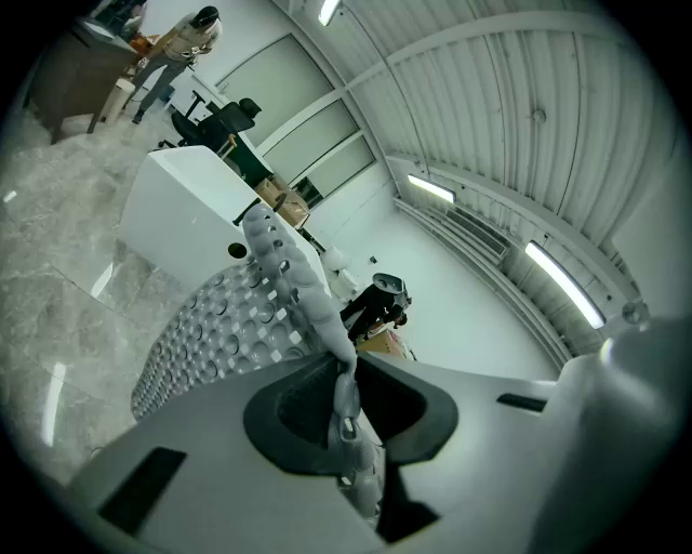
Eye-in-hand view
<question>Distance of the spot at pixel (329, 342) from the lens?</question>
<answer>0.10 m</answer>
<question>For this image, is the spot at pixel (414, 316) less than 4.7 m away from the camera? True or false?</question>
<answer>true</answer>
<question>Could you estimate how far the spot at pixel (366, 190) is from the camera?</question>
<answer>3.80 m</answer>
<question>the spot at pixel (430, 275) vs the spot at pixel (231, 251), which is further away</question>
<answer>the spot at pixel (430, 275)</answer>
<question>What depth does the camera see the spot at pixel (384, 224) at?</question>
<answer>4.38 m</answer>
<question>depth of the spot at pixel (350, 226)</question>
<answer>4.32 m</answer>
